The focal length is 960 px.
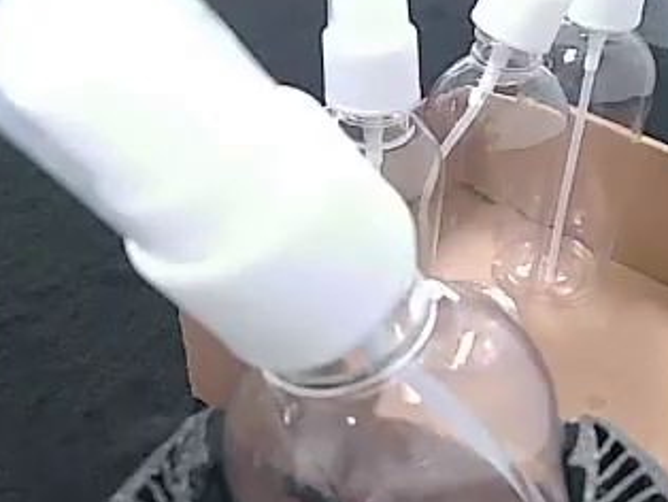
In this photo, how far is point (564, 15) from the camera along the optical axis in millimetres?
250

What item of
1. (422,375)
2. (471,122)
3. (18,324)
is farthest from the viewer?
(18,324)

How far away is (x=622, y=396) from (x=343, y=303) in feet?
0.720

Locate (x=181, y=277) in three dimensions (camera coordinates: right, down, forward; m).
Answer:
(-0.014, 0.002, 0.091)

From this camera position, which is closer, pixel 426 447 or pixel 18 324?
pixel 426 447

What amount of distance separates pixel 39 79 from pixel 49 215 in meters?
0.292

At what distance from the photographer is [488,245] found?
0.345 m

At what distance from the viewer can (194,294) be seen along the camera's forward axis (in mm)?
92

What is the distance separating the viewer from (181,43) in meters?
0.085

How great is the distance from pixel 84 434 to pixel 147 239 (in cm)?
21.1

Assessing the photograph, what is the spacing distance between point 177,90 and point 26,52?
1.2 cm

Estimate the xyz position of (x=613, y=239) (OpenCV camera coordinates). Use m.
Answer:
(0.099, -0.004, 0.335)

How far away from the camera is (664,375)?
11.77 inches

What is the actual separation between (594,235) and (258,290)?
10.31 inches

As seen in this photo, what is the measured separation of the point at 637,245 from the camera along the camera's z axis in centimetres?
33.3

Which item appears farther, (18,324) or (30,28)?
(18,324)

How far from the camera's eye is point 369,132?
0.775 feet

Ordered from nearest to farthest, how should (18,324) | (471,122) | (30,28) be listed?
1. (30,28)
2. (471,122)
3. (18,324)

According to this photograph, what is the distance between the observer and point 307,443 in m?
0.112

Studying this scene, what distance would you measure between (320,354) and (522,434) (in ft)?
0.096

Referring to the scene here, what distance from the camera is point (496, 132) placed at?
0.280 metres

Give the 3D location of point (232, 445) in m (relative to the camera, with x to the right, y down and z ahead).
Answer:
(-0.012, 0.024, 0.119)

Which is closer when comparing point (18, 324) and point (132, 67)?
point (132, 67)
